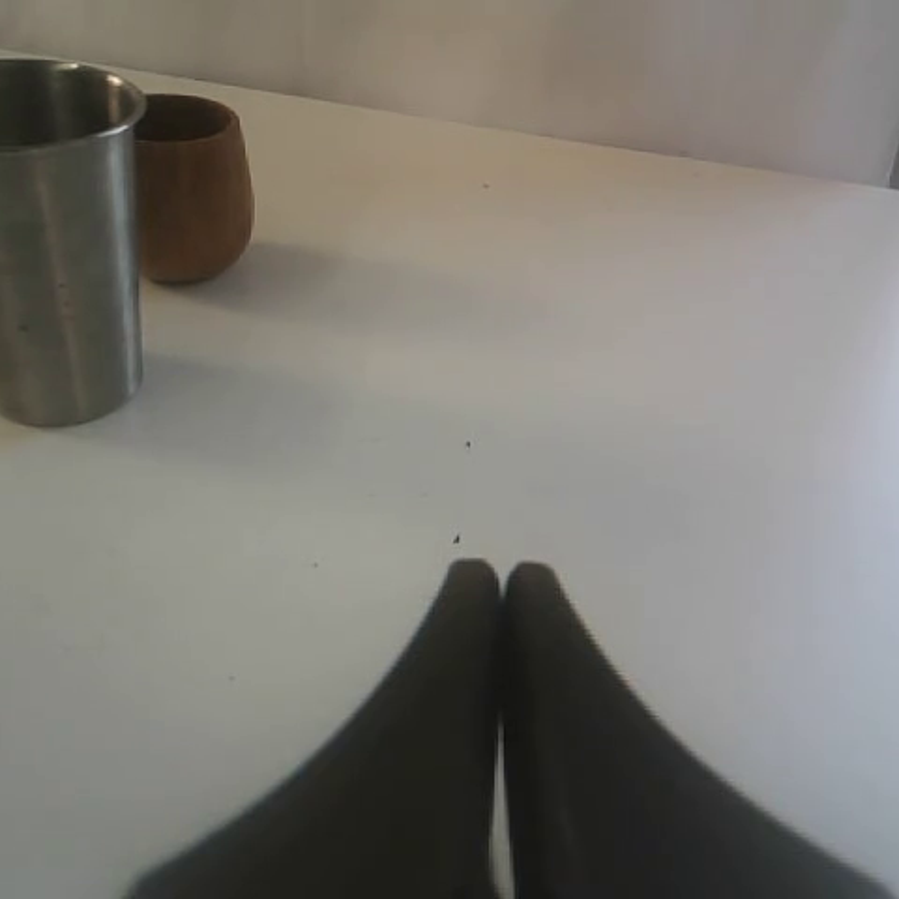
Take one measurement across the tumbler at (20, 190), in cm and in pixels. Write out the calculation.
True size ≈ 13.4 cm
Opposite edges: (20, 60), (20, 422)
Size in pixels = 422 - 60 = 362 px
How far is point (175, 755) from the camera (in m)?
0.256
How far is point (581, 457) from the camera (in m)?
0.385
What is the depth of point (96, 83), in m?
0.346
